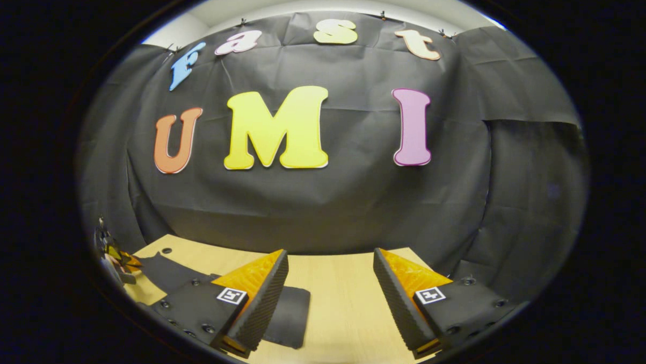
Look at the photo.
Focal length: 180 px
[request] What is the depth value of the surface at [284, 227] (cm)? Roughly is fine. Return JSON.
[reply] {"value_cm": 64}
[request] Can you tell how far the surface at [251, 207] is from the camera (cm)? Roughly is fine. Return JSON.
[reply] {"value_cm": 61}
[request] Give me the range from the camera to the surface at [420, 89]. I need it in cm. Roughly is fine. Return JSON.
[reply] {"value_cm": 50}
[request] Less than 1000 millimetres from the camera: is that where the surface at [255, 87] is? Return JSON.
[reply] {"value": true}
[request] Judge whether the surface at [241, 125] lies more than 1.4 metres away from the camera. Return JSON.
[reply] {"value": false}
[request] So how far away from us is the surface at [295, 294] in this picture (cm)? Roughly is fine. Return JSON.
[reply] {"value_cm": 43}
